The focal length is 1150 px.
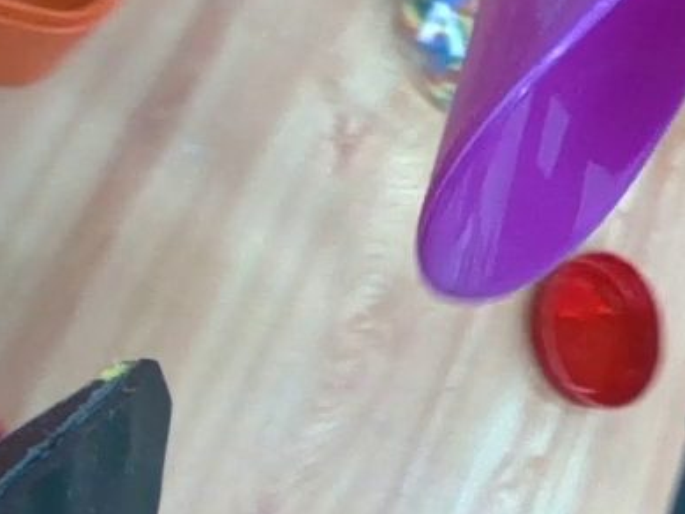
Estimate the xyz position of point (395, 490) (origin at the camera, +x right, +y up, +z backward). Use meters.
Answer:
(0.020, -0.083, -0.409)

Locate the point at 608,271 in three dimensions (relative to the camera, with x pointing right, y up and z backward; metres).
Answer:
(0.110, -0.006, -0.466)

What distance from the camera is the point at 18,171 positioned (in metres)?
0.36

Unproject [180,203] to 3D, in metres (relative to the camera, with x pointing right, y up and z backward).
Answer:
(-0.053, 0.018, -0.385)

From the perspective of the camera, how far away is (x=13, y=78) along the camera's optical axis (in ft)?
1.16

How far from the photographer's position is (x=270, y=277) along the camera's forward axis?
398mm

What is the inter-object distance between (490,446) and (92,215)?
172 millimetres

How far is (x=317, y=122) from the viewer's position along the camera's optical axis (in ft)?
1.37

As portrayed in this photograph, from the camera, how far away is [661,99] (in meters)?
0.17

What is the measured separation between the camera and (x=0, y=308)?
1.149 ft

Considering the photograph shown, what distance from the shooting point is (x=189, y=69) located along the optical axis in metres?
0.40

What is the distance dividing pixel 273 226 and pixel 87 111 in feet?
0.24

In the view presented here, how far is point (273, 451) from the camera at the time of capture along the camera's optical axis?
15.28 inches

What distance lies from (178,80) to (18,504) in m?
0.31

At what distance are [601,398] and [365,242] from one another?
4.76 inches

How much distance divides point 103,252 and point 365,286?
9.7 centimetres

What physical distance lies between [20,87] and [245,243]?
88 mm

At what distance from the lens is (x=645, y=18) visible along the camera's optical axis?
170mm

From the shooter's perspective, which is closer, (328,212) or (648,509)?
(328,212)
